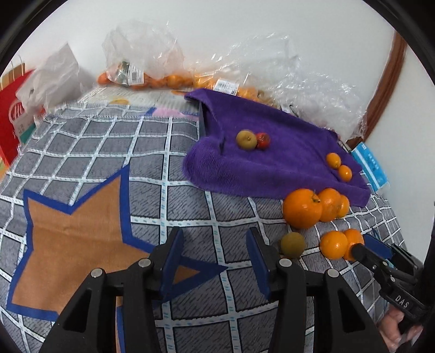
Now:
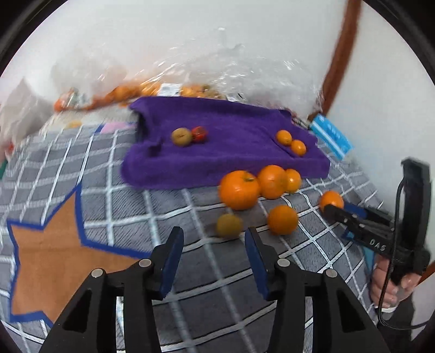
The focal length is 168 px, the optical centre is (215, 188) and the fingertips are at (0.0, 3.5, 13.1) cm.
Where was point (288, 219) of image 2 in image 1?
[339, 245]
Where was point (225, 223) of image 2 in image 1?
[292, 242]
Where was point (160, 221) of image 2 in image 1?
[223, 230]
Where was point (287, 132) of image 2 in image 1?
[338, 156]
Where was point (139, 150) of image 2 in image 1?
[210, 145]
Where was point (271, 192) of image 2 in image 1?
[327, 215]
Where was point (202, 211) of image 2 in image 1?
[266, 224]
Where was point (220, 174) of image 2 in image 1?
[281, 188]
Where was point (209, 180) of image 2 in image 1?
[272, 192]
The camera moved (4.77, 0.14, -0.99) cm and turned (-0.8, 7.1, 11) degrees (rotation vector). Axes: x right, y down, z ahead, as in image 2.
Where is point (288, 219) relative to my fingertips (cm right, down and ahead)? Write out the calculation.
Same point in image 1: (339, 245)
Lens distortion: too large to triangulate
Depth by eye ≈ 15.7 cm
Right of the camera ≈ 7.5 cm
Down from the camera ≈ 3.1 cm
Offset = (right, down, depth) − fingertips = (7.5, 3.1, 15.7) − (0.0, 3.5, 13.1) = (7.5, -0.4, 2.6) cm
Between the fingers? no
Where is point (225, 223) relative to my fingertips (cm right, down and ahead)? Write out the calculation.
Same point in image 1: (292, 242)
Lens distortion: too large to triangulate
Depth by eye ≈ 14.4 cm
Right of the camera = (x − centre x) × depth ÷ focal length = (225 − 215) × 14.4 ÷ 168 = 0.9 cm
Down from the camera = (y − centre y) × depth ÷ focal length = (223 − 188) × 14.4 ÷ 168 = 3.0 cm
Offset = (right, down, depth) − fingertips = (0.9, 3.0, 14.4) − (0.0, 3.5, 13.1) = (0.9, -0.5, 1.3) cm
Between the fingers? maybe
